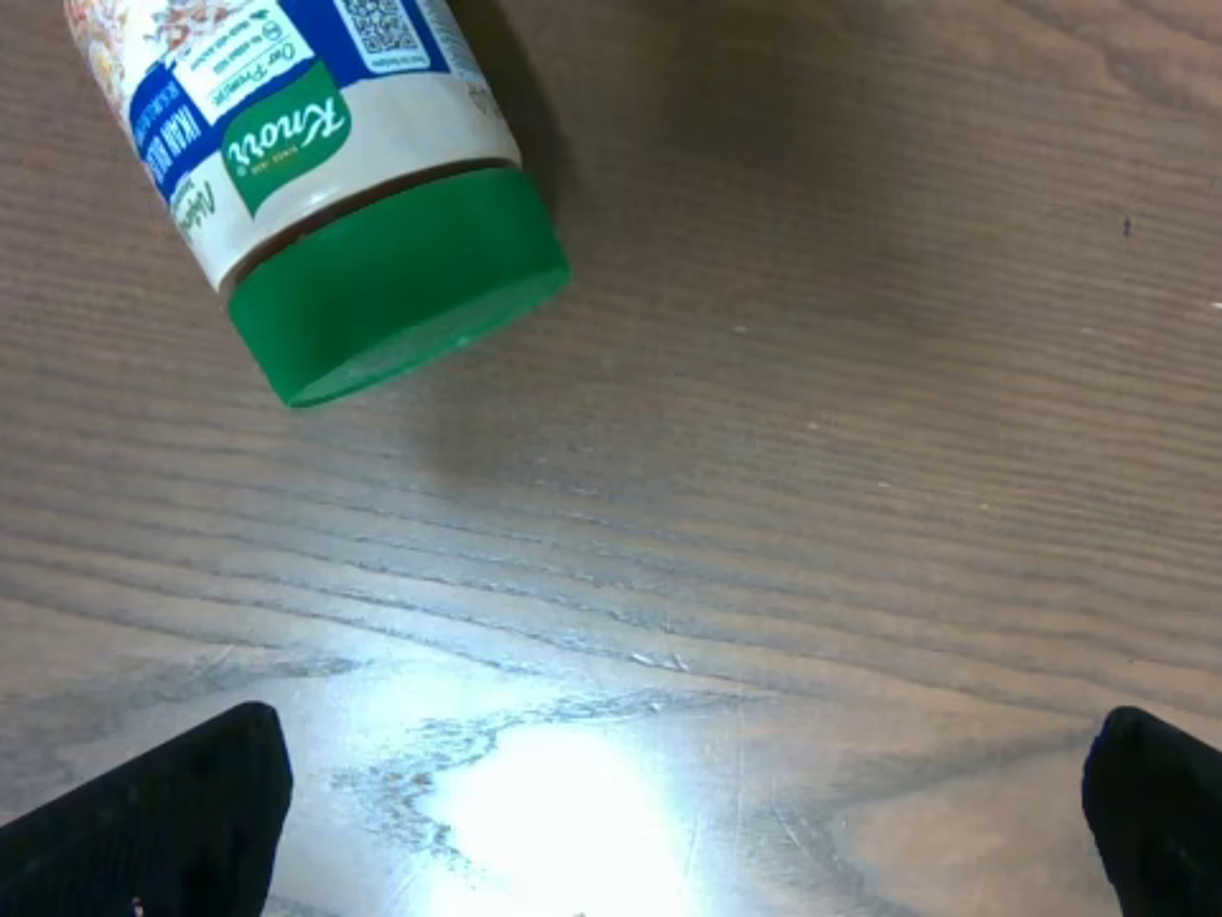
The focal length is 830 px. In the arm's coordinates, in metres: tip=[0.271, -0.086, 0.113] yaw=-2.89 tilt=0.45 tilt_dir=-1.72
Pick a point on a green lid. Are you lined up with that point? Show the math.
Green lid: pixel (395, 284)
Going straight down, the gripper lands at: (590, 564)
Error right in the picture: about -0.040 m
Error up in the picture: about 0.062 m
Picture right, in the arm's axes = (cos(yaw), sin(yaw)) = (cos(-2.89), sin(-2.89)) = (-0.969, -0.249)
Picture up, in the arm's axes = (-sin(yaw), cos(yaw)) = (0.249, -0.969)
Move = error right * picture right + error up * picture up = -0.040 * (-0.969, -0.249) + 0.062 * (0.249, -0.969) = (0.054, -0.050) m
New position = tip + move = (0.271, -0.086) + (0.054, -0.050) = (0.325, -0.136) m
Length of the move = sqrt(0.054^2 + (-0.050)^2) = 0.074 m
Lined up (within 0.02 m)? 0.074 >= 0.02, so no
